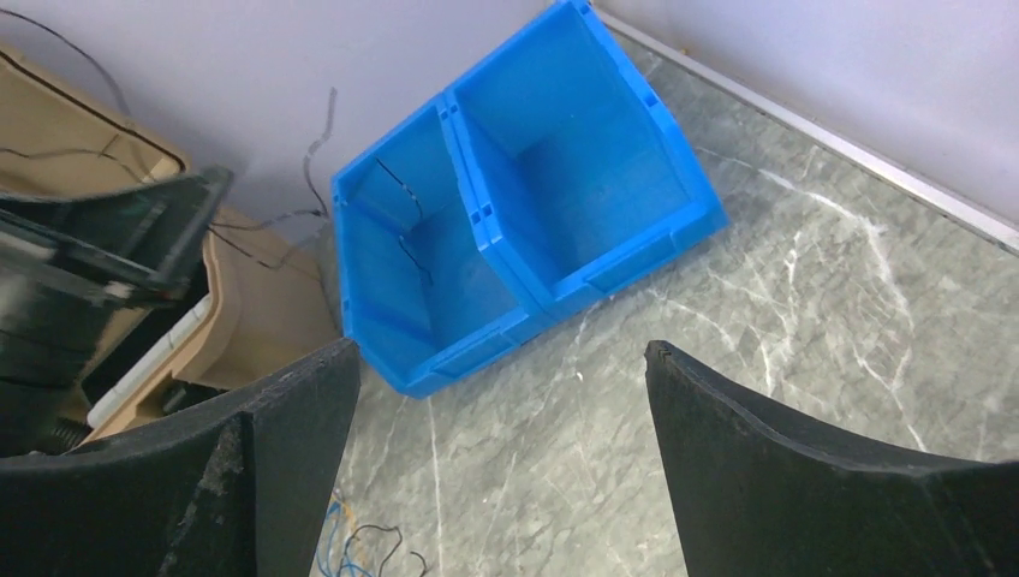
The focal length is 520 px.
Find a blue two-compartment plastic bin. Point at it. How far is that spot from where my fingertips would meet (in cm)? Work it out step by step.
Where the fingertips would meet: at (498, 351), depth ≈ 14.9 cm
Blue two-compartment plastic bin: at (626, 259), depth ≈ 39.2 cm
Forward = object depth - fingertip depth = 39.2 - 14.9 = 24.3 cm
Right of the fingertips ≈ 8.7 cm
Down from the fingertips ≈ -3.9 cm
Total distance = √(forward² + right² + down²) = √(24.3² + 8.7² + (-3.9)²) = 26.1 cm
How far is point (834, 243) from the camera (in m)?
0.369
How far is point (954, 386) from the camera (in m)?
0.303
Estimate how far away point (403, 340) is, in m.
0.480
